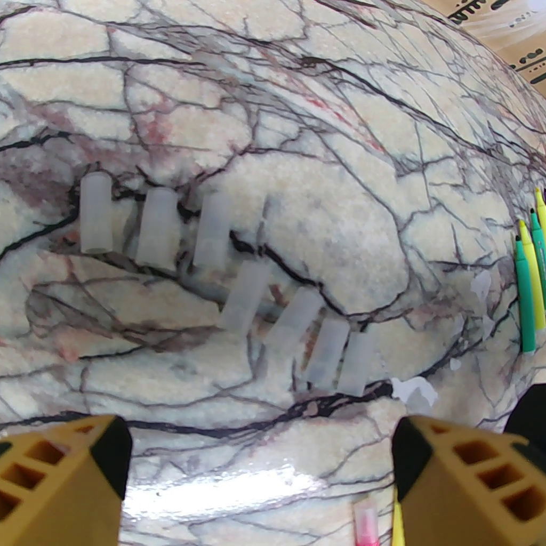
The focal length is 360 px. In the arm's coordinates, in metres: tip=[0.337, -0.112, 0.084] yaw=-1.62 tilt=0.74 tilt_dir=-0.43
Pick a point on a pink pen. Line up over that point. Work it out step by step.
Pink pen: pixel (364, 511)
Going straight down, the gripper lands at: (192, 388)
Error right in the picture ≈ 0.104 m
Error up in the picture ≈ -0.095 m
Picture right, in the arm's axes = (cos(yaw), sin(yaw)) = (cos(-1.62), sin(-1.62)) = (-0.049, -0.999)
Picture up, in the arm's axes = (-sin(yaw), cos(yaw)) = (0.999, -0.049)
Move = error right * picture right + error up * picture up = 0.104 * (-0.049, -0.999) + (-0.095) * (0.999, -0.049) = (-0.100, -0.099) m
Target = tip + move = (0.337, -0.112) + (-0.100, -0.099) = (0.237, -0.211) m
Length of the move = sqrt((-0.100)^2 + (-0.099)^2) = 0.141 m
Already lined up (within 0.02 m)? 0.141 >= 0.02, so no
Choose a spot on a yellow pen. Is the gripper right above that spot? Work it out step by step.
Yellow pen: pixel (544, 217)
Going straight down, the gripper lands at: (192, 388)
Error right in the picture ≈ 0.402 m
Error up in the picture ≈ 0.142 m
Picture right, in the arm's axes = (cos(yaw), sin(yaw)) = (cos(-1.62), sin(-1.62)) = (-0.049, -0.999)
Picture up, in the arm's axes = (-sin(yaw), cos(yaw)) = (0.999, -0.049)
Move = error right * picture right + error up * picture up = 0.402 * (-0.049, -0.999) + 0.142 * (0.999, -0.049) = (0.122, -0.409) m
Target = tip + move = (0.337, -0.112) + (0.122, -0.409) = (0.459, -0.521) m
Length of the move = sqrt(0.122^2 + (-0.409)^2) = 0.427 m
Lined up (within 0.02 m)? 0.427 >= 0.02, so no
